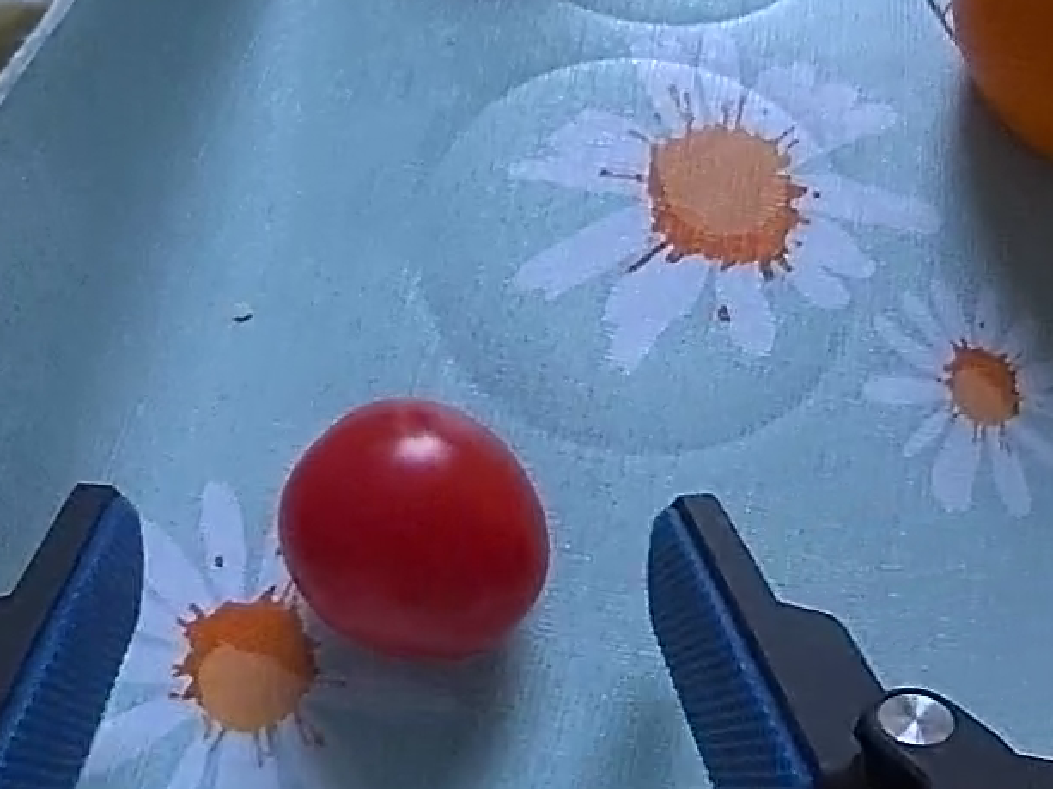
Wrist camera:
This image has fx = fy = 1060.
Give me the width of the small red tomato @ (411, 518), please. (in cm)
3.3

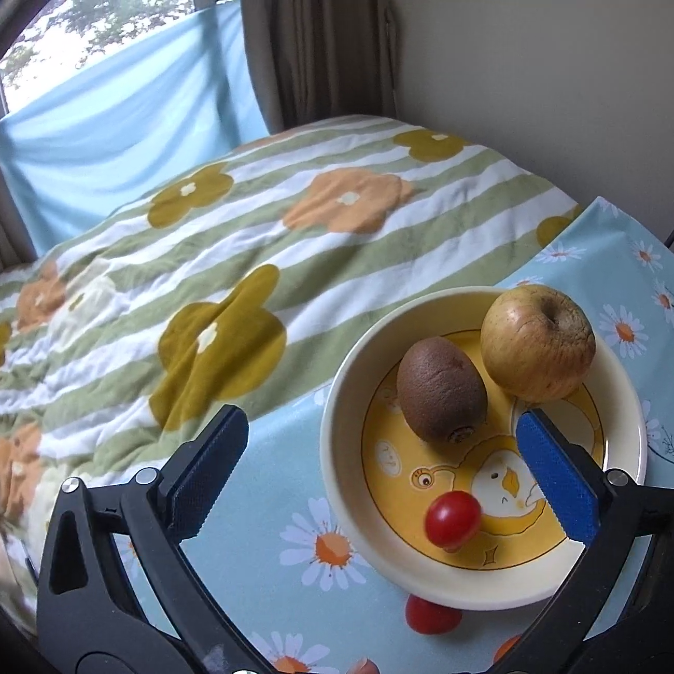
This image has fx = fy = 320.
Give me the width of the kiwi, please. (in cm)
4.7

